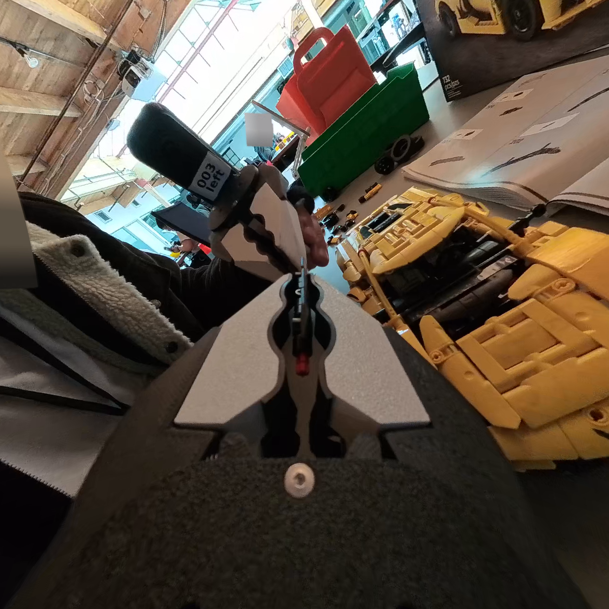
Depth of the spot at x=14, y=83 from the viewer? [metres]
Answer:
Around 3.230 m
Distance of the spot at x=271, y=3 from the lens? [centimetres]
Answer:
Around 452.0 cm
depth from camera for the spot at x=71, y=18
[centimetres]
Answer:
Around 289.6 cm
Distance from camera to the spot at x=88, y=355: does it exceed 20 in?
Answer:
No
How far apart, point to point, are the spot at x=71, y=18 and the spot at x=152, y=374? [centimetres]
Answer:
Around 486.0 cm
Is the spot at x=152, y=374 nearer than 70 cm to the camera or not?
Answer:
Yes
